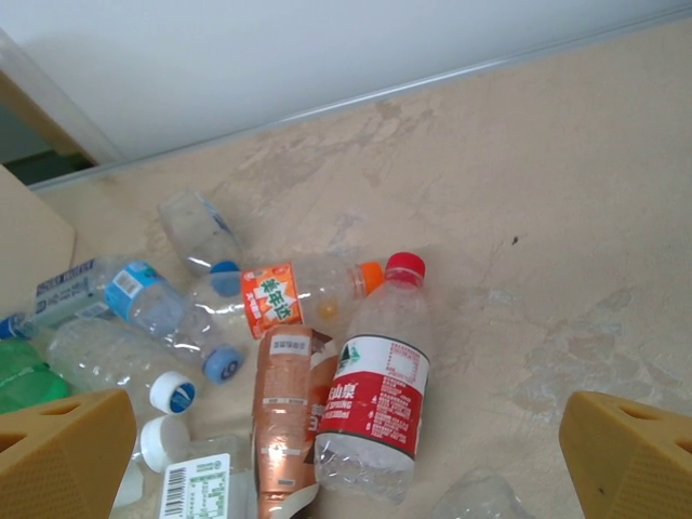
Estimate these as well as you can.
**How far in the gripper's pointing direction does the red-labelled bottle near column 374, row 401 lie beyond the fingertips (meters)?**
approximately 0.118 m

**distance left right from fingers to the orange-labelled bottle near column 292, row 294 (meters)?**
left: 0.043 m

**From the wrist camera, does the red-labelled bottle near column 374, row 401 show up left or right of the gripper?**
right

